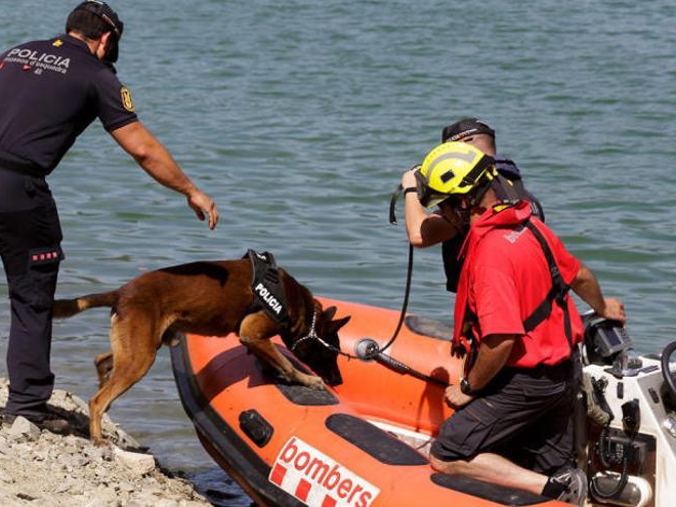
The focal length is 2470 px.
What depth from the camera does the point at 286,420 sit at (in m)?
11.1

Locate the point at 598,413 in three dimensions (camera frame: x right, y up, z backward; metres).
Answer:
(1.11, -0.68, -10.57)

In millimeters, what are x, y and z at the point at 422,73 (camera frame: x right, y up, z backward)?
(1215, 2592, -35578)

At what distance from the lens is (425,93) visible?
33460mm

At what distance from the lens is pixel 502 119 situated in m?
30.5

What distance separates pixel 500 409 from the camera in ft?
32.4

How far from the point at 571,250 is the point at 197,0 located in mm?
27416

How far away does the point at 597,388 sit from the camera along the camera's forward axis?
10601 mm

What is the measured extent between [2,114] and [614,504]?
3.12 metres

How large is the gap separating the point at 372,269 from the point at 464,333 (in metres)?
10.0

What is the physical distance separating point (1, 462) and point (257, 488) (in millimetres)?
1235

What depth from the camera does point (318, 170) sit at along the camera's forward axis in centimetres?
2657

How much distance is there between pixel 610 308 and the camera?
424 inches

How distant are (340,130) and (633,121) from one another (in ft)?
11.8

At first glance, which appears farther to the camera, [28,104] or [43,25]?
[43,25]

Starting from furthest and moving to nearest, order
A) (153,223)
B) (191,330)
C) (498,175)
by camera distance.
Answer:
(153,223), (191,330), (498,175)

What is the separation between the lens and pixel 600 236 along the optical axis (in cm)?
2208

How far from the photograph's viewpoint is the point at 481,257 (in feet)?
30.9

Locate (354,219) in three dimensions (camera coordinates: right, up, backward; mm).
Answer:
(160, 319, -23381)

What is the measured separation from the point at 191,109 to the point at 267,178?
6503 millimetres

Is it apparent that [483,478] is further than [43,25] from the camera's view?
No

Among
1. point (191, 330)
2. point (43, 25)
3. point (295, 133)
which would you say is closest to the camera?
point (191, 330)

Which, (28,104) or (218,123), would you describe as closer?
(28,104)
